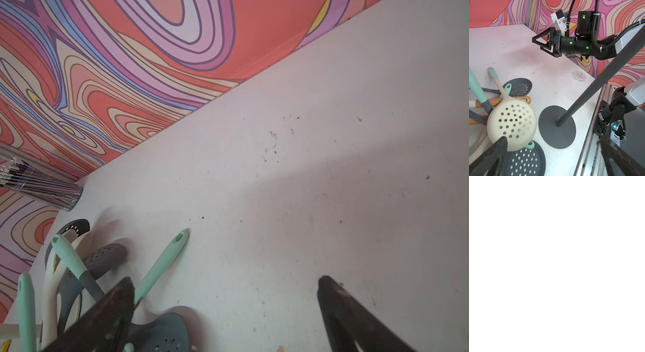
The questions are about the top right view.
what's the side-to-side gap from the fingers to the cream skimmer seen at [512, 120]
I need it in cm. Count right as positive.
-8.6
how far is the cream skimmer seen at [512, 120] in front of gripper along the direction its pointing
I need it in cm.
9.2
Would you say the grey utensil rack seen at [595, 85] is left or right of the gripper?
right
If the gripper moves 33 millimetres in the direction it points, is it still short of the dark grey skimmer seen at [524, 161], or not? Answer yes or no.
yes
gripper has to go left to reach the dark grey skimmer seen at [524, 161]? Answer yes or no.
yes
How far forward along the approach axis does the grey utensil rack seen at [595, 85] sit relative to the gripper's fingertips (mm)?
112
